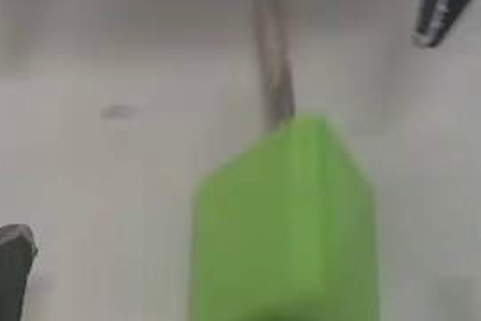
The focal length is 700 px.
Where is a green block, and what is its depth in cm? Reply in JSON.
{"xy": [286, 238], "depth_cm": 9.9}
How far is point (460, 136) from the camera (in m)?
0.134
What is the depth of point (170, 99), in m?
0.134
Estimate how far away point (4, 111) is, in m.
0.131
